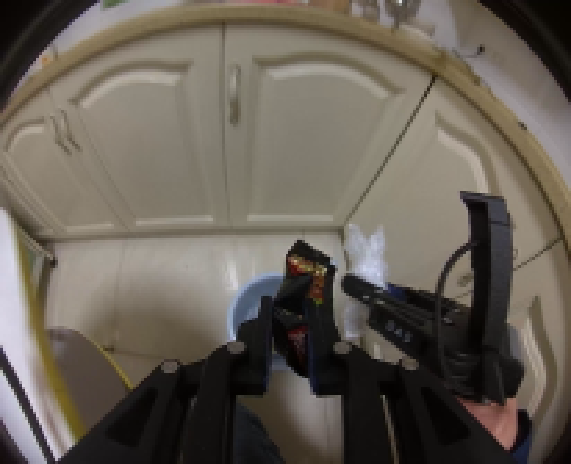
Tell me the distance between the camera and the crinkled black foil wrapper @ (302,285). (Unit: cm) 13.9 centimeters
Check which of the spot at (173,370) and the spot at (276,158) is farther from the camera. the spot at (276,158)
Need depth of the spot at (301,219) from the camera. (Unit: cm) 76.8 centimeters
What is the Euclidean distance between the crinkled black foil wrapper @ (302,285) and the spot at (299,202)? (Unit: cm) 57.7 centimeters
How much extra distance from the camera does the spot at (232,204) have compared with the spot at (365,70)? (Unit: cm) 34.8 centimeters
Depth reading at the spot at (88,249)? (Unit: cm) 75.6 centimeters
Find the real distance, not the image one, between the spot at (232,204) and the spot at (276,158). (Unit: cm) 21.3 centimeters
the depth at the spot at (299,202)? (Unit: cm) 68.9 centimeters
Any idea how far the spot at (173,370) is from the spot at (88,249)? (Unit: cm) 110.0 centimeters
